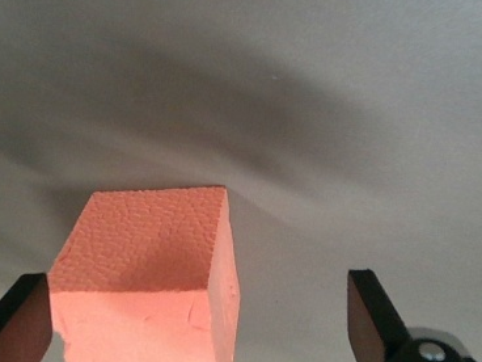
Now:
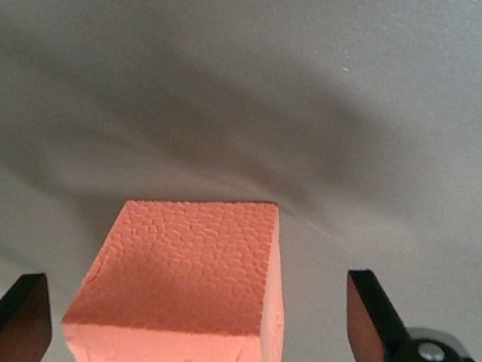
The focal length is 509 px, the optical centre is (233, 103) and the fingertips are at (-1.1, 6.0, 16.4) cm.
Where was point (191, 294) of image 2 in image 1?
[150, 262]
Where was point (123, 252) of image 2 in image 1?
[91, 234]
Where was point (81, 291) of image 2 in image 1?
[54, 267]
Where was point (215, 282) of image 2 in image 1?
[170, 251]
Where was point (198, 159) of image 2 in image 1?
[155, 152]
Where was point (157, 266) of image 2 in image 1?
[121, 243]
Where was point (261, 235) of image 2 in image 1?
[210, 212]
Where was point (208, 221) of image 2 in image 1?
[165, 204]
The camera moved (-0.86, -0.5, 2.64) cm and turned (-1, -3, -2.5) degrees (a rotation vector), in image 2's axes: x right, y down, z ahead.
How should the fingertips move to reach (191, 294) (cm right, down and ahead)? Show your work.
Match in image 1: (150, 262)
Lens distortion: small
Corrected for the turn = (150, 262) rotated by (1, 3, 2.5) degrees = (171, 248)
Shift in y = 248 - 294 = -46 px
Pixels from centre = 248 - 103 = 145 px
Depth = (focal length * move down - pixels from centre * move ahead) / shift = (509 * (-0.5) - 145 * 2.64) / (-46) = (-254.5 - 382.8) / (-46) = -637.3 / (-46) = 13.9 cm
Right of the camera = (x - centre x) * depth / focal length = (191 - 233) * 13.9 / 509 = -1.1 cm
Down from the camera = (y - centre y) * depth / focal length = (294 - 103) * 13.9 / 509 = 5.2 cm
From the fingertips = (right, down, depth) - fingertips = (-1.1, 5.2, 13.9) - (-1.1, 6.0, 16.4) = (0.0, -0.8, -2.5) cm
Is that point where the fingertips would close? maybe
